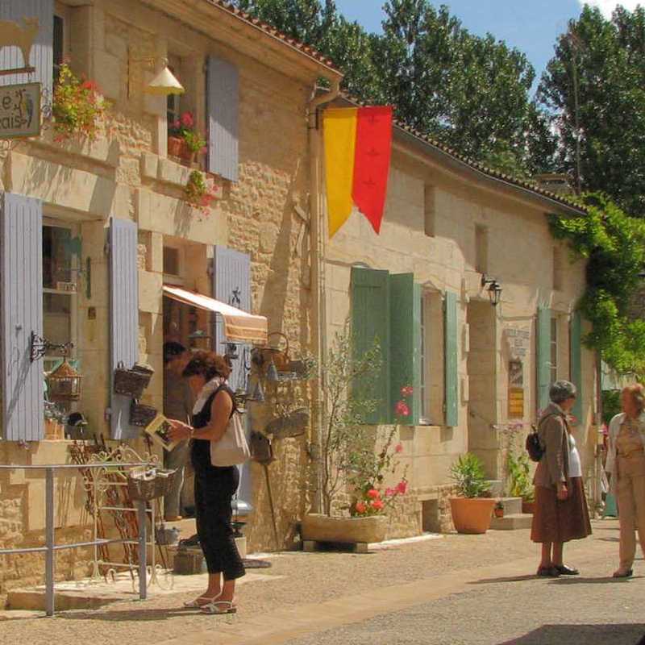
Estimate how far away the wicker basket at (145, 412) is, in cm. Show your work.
Opposite edges: (130, 405), (156, 415)
Real span ≈ 23.0 cm
Span in pixels = √((156 - 130)² + (415 - 405)²) = 28 px
Focal length ≈ 1470 px
Distance = focal length × real span / span in pixels = 1470 × 23.0 / 28 = 1207.5 cm
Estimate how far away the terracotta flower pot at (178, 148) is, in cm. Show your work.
Opposite edges: (177, 135), (177, 158)
Real span ≈ 20.3 cm
Span in pixels = 158 - 135 = 23 px
Distance = focal length × real span / span in pixels = 1470 × 20.3 / 23 = 1297.4 cm
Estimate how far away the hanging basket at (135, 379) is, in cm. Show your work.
Opposite edges: (113, 374), (153, 374)
Real span ≈ 32.5 cm
Span in pixels = 153 - 113 = 40 px
Distance = focal length × real span / span in pixels = 1470 × 32.5 / 40 = 1194.4 cm
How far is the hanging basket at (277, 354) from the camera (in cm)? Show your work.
Opposite edges: (276, 331), (281, 371)
Real span ≈ 39.6 cm
Span in pixels = √((281 - 276)² + (371 - 331)²) = 40 px
Distance = focal length × real span / span in pixels = 1470 × 39.6 / 40 = 1455.3 cm
